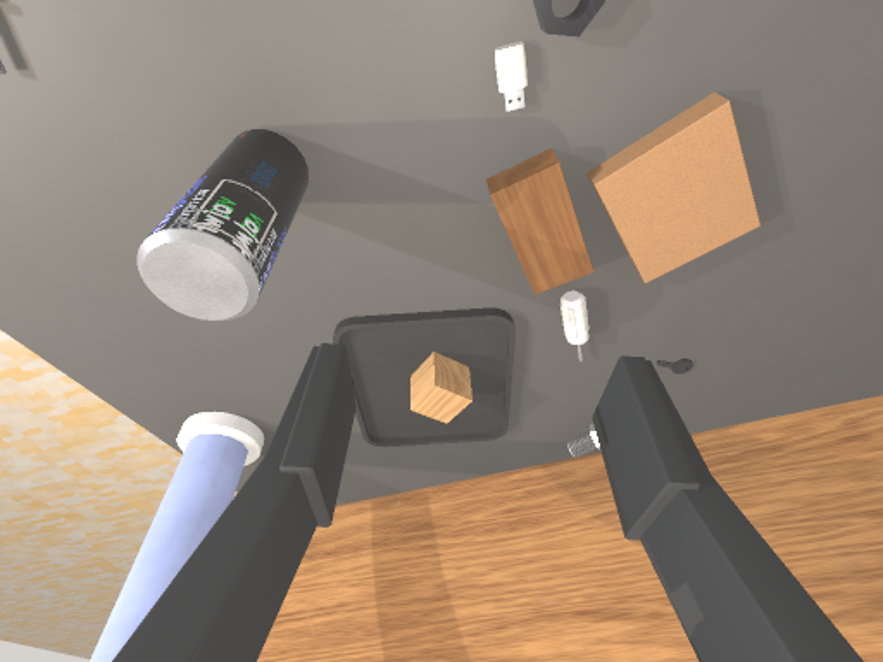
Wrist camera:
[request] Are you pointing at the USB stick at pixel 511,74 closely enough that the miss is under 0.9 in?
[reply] No
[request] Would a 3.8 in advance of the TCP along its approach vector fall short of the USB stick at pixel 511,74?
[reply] Yes
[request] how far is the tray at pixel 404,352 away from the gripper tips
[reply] The tray at pixel 404,352 lies roughly 12 in from the fingertips.
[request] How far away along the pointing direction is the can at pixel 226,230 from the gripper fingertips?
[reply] The fingertips would draw level with the can at pixel 226,230 after a forward move of 4 in.
